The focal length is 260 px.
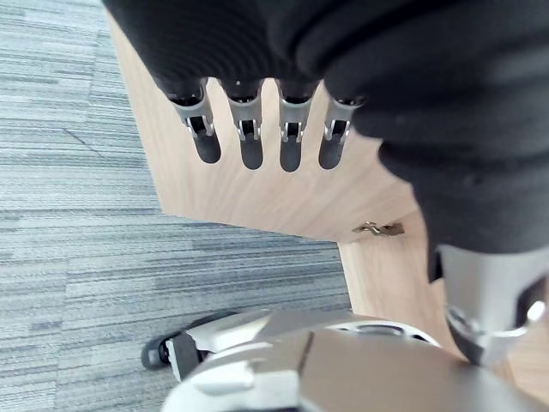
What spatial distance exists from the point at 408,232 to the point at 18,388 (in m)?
0.762

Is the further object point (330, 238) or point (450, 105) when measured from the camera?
point (330, 238)

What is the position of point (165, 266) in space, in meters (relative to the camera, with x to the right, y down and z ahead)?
(-0.242, 0.110, 0.540)

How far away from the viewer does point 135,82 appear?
0.222 meters

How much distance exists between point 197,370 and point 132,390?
1.703 feet

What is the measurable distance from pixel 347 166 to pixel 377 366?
276 mm

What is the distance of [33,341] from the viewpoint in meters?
0.438

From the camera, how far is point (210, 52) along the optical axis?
63mm

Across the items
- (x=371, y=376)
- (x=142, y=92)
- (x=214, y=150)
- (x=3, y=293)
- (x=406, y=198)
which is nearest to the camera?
(x=371, y=376)

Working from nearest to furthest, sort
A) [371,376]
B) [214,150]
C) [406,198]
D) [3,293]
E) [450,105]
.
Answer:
1. [450,105]
2. [371,376]
3. [214,150]
4. [406,198]
5. [3,293]

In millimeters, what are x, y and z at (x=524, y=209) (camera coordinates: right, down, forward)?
(35, -1, 38)

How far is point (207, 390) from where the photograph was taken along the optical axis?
0.066 meters

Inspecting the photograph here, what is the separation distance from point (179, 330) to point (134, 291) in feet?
0.381

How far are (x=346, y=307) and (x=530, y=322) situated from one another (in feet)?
2.055

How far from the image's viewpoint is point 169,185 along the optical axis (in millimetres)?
403

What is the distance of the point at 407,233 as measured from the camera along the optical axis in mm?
579

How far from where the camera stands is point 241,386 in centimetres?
6.3

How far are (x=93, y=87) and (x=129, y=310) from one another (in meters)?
0.542

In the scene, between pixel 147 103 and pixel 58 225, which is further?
pixel 58 225

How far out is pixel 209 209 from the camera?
48.2 centimetres

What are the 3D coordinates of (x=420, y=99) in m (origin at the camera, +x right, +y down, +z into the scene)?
(0.022, -0.018, 0.042)

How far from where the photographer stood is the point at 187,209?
48.4 cm

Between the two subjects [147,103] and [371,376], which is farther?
[147,103]
